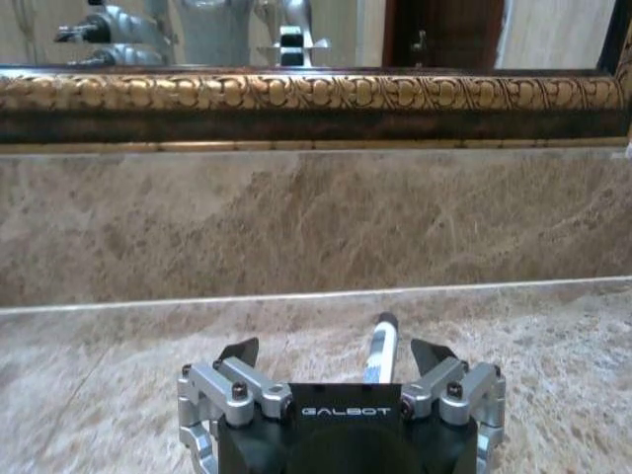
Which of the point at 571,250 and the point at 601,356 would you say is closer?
the point at 601,356

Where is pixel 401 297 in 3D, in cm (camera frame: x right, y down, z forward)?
(9.2, 4.6, 35.6)

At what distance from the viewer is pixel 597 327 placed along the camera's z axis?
32.7 centimetres

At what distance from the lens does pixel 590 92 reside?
314 mm

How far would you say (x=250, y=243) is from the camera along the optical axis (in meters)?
0.333

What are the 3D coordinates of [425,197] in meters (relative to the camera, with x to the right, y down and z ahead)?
(0.112, -0.036, 0.338)

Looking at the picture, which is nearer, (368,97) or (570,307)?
(368,97)

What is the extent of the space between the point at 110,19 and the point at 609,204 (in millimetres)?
1148

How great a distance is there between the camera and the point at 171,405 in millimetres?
252

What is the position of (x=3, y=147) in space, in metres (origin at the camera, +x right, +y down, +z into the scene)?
(-0.286, -0.065, 0.289)

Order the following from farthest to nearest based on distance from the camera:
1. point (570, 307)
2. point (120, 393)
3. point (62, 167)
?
point (570, 307)
point (62, 167)
point (120, 393)

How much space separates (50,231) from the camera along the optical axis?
311 millimetres

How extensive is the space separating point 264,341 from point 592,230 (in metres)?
0.382

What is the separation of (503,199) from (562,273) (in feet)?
0.369

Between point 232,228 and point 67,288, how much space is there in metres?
0.177

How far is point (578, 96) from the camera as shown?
0.315m

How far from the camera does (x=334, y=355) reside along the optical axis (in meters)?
0.292

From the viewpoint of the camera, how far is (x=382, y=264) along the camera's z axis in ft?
1.160

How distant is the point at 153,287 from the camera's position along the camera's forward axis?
1.103ft

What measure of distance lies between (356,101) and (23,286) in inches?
14.25

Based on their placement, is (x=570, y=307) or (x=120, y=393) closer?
(x=120, y=393)

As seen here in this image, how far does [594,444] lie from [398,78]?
26.7 cm

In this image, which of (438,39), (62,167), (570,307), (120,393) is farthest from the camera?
(438,39)
